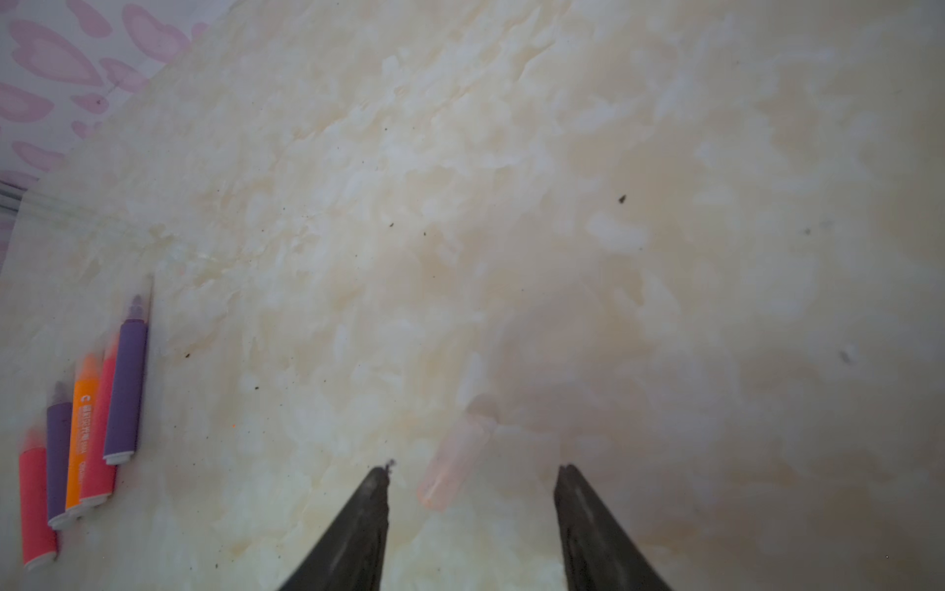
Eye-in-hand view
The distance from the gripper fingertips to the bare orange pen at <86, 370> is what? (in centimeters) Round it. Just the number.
37
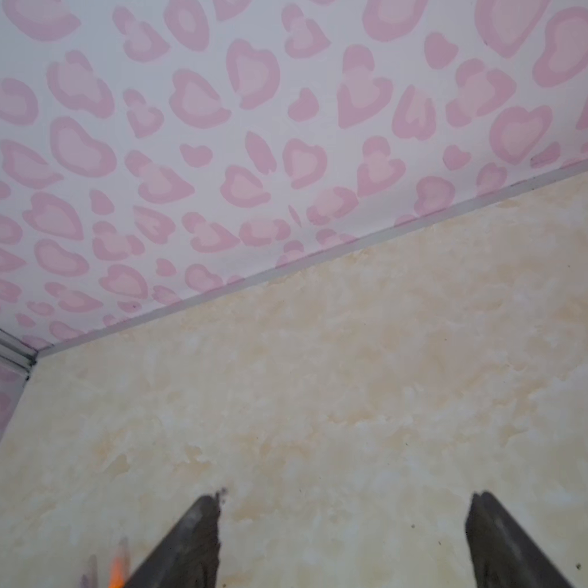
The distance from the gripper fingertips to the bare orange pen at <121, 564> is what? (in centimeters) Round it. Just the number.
45
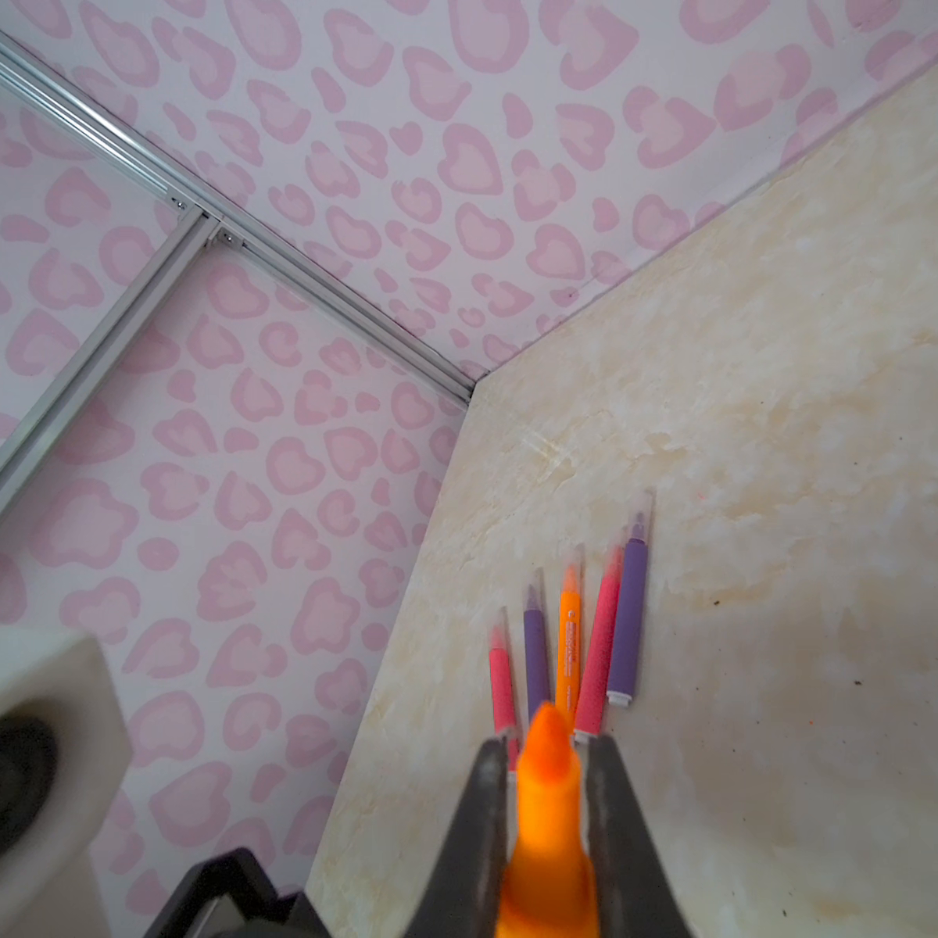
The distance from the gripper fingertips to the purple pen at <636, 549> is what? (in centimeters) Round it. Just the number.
27
